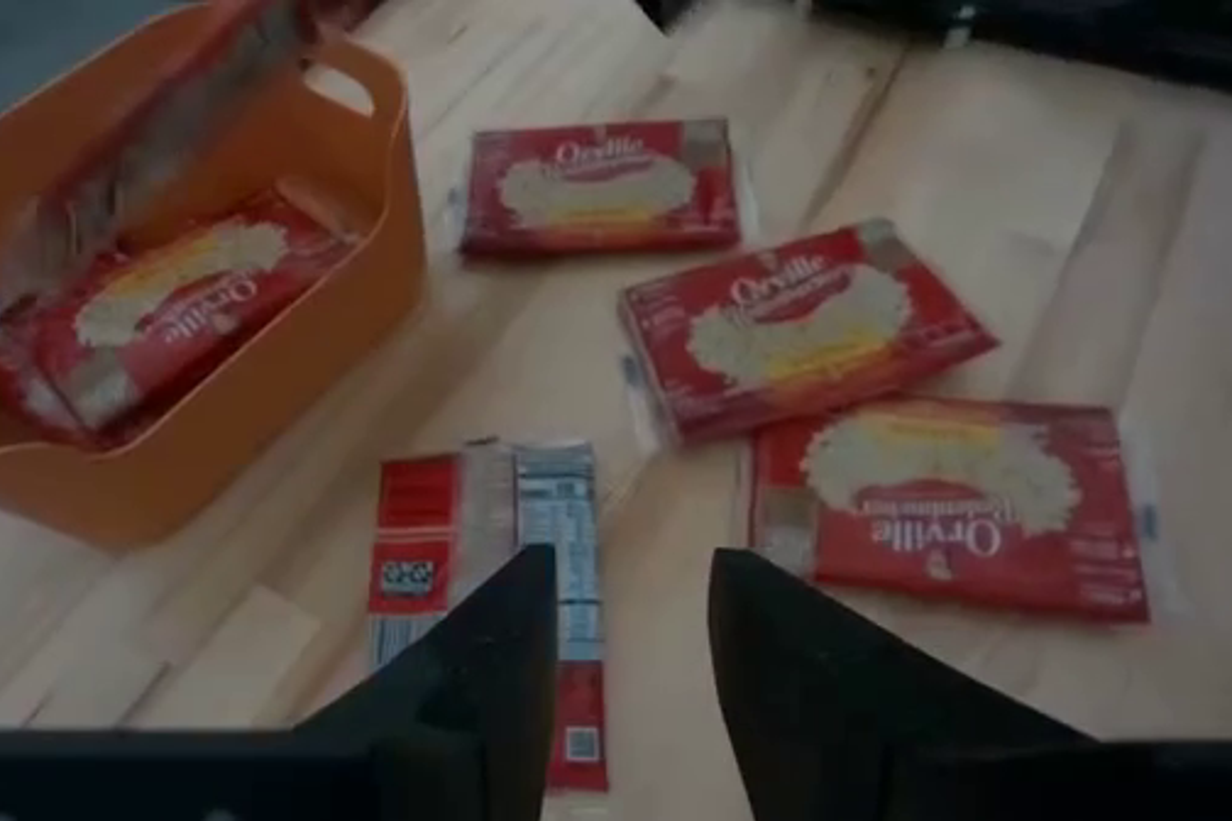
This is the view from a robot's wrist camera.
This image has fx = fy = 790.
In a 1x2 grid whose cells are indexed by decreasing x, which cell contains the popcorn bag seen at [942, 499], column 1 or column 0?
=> column 0
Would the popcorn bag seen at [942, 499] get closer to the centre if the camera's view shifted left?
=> no
